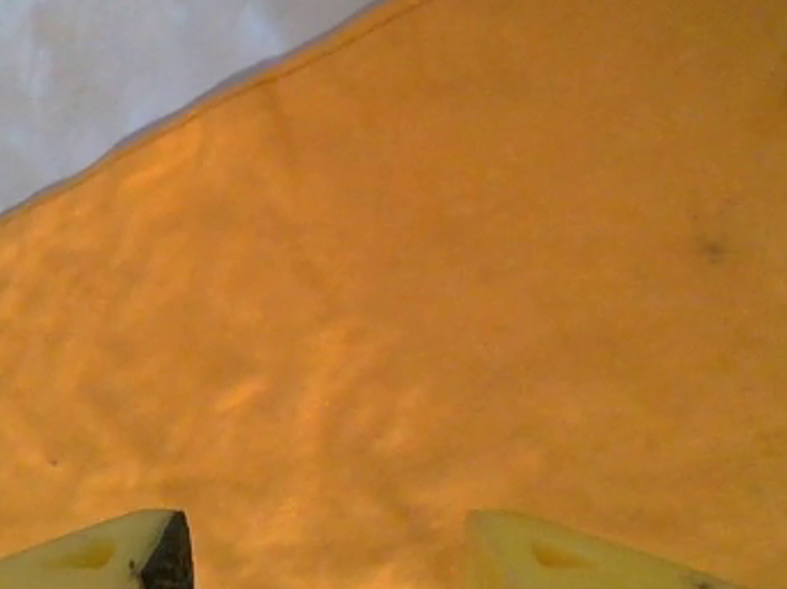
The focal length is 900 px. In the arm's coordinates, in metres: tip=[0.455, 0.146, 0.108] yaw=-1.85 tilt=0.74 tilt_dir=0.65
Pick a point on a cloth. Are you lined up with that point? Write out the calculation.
Cloth: at (635, 238)
Spot straight below the gripper: (614, 390)
Offset right in the picture ~ 0.003 m
Offset up in the picture ~ 0.028 m
Picture right, in the arm's axes = (cos(yaw), sin(yaw)) = (cos(-1.85), sin(-1.85)) = (-0.276, -0.961)
Picture up, in the arm's axes = (-sin(yaw), cos(yaw)) = (0.961, -0.276)
Move = offset right * picture right + offset up * picture up = 0.003 * (-0.276, -0.961) + 0.028 * (0.961, -0.276) = (0.026, -0.011) m
New position = tip + move = (0.455, 0.146) + (0.026, -0.011) = (0.481, 0.135) m
Distance to move = sqrt(0.026**2 + (-0.011)**2) = 0.028 m
Lined up (within 0.02 m)? 0.028 >= 0.02, so no
